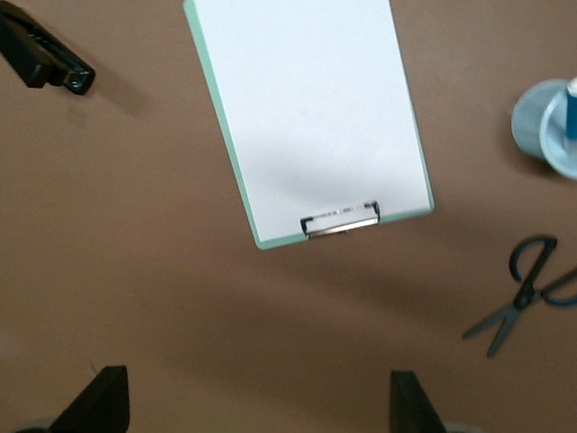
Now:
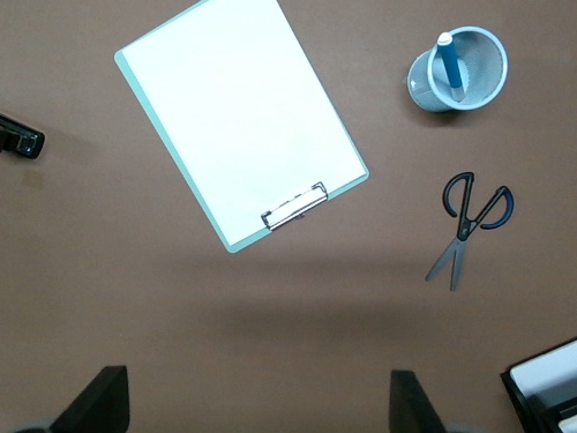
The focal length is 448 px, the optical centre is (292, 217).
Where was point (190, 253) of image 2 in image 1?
[218, 236]
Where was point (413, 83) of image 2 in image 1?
[520, 117]
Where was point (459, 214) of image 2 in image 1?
[524, 279]
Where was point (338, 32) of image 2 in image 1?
[447, 33]
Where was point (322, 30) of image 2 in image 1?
[429, 25]
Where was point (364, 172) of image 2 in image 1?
[428, 204]
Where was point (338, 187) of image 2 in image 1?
[394, 213]
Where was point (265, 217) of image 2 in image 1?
[305, 222]
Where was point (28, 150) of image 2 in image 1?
[75, 86]
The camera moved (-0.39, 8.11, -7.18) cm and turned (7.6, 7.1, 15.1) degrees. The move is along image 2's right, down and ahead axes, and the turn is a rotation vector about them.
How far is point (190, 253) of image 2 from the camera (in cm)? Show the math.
Match in image 1: (218, 236)
Lens distortion: small
With the camera's turn undone = (218, 236) rotated by (-7.6, -7.1, -15.1) degrees = (174, 324)
Disparity in y = 324 − 253 = 71 px
Pixels from centre = 324 − 217 = 107 px
Depth = (focal length × move down − pixels from centre × move ahead) / disparity = (448 × 8.11 − 107 × (-7.18)) / 71 = (3633.28 − (-768.26)) / 71 = 4401.54 / 71 = 62.0 cm
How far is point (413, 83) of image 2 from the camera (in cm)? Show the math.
Match in image 1: (520, 117)
Lens distortion: small
With the camera's turn undone = (520, 117) rotated by (-7.6, -7.1, -15.1) degrees = (426, 136)
Disparity in y = 136 − 83 = 53 px
Pixels from centre = 136 − 217 = -81 px
Depth = (focal length × move down − pixels from centre × move ahead) / disparity = (448 × 8.11 − (-81) × (-7.18)) / 53 = (3633.28 − 581.58) / 53 = 3051.7 / 53 = 57.6 cm
